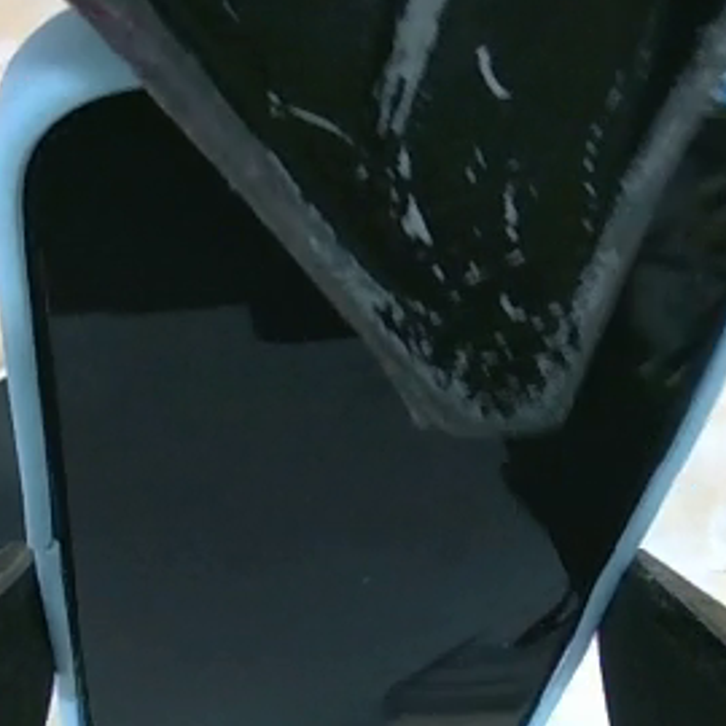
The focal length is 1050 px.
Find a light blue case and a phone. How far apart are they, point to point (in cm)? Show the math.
Light blue case: at (63, 71), depth ≈ 9.1 cm
Phone: at (324, 609), depth ≈ 13.5 cm
Gap across the image ≈ 5.8 cm
Depth gap = 13.5 - 9.1 = 4.4 cm
Distance = √(gap across the image² + depth gap²) = √(5.8² + 4.4²) = 7.3 cm
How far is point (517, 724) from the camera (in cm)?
15.4
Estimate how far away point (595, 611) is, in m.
0.137
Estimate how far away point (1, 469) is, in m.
0.320
